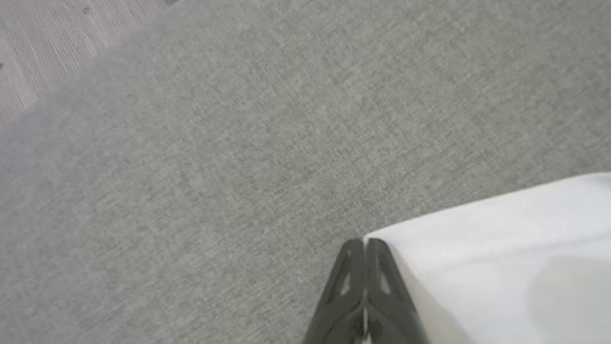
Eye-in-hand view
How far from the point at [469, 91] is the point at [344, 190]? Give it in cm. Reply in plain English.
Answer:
Straight-line distance, the point at [344, 190] to the point at [469, 91]: 4.5 cm.
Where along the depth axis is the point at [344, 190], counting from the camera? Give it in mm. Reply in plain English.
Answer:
Relative to the camera, the point at [344, 190] sits at a depth of 98 mm.
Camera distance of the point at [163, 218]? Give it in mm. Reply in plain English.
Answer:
Measured from the camera, the point at [163, 218] is 111 mm away.
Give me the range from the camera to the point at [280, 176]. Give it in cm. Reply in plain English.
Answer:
The point at [280, 176] appears at a camera distance of 10.4 cm.
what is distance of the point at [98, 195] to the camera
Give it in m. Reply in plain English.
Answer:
The camera is separated from the point at [98, 195] by 0.121 m.
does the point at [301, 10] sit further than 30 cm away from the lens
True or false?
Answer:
false
